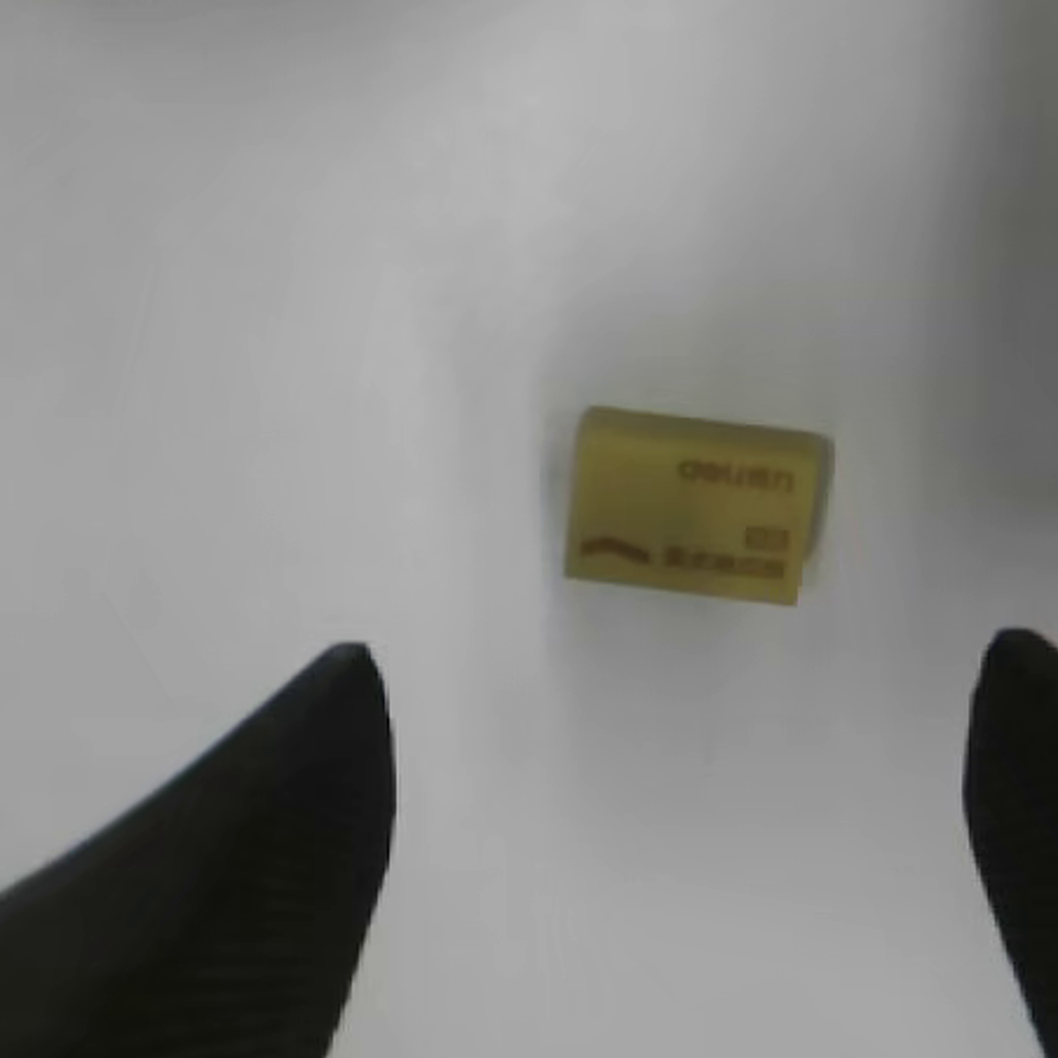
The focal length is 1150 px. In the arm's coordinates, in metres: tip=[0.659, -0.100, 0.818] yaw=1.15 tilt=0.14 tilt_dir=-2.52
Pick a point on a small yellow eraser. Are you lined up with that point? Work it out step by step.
Small yellow eraser: at (686, 505)
Going straight down, the gripper lands at: (710, 590)
Error right in the image ≈ -0.004 m
Error up in the image ≈ 0.011 m
Image right, in the arm's axes = (cos(yaw), sin(yaw)) = (cos(1.15), sin(1.15)) = (0.408, 0.913)
Image up, in the arm's axes = (-sin(yaw), cos(yaw)) = (-0.913, 0.408)
Move = error right × image right + error up × image up = -0.004 × (0.408, 0.913) + 0.011 × (-0.913, 0.408) = (-0.012, 0.001) m
New position = tip + move = (0.659, -0.100) + (-0.012, 0.001) = (0.647, -0.099) m
Length of the move = √((-0.012)² + 0.001²) = 0.012 m
Lined up (within 0.02 m)? 0.012 < 0.02, so yes
